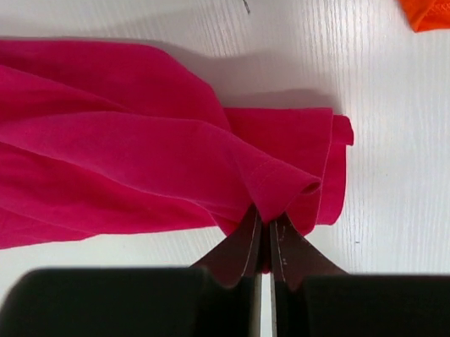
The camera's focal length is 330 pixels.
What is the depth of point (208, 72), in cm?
24.8
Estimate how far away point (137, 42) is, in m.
0.24
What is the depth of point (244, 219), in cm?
12.0
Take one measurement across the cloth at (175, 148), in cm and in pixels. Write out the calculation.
Physical size ≈ 13.6 cm
Endpoints: (175, 60), (175, 229)
Size in the image = 229 - 60 = 169 px
